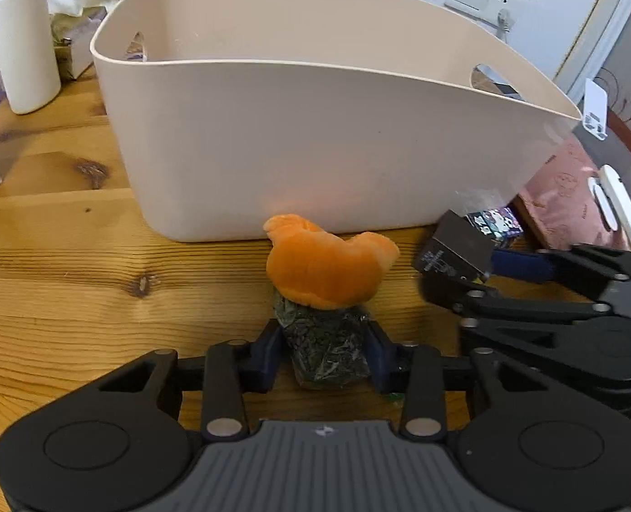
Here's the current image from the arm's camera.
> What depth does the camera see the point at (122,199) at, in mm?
201 millimeters.
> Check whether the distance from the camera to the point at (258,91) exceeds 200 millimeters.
No.
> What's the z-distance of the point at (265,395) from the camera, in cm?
15.4 centimeters.
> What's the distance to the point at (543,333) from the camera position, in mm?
106 millimeters.
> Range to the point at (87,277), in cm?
16.6 centimeters.
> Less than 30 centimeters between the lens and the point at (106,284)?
Yes.
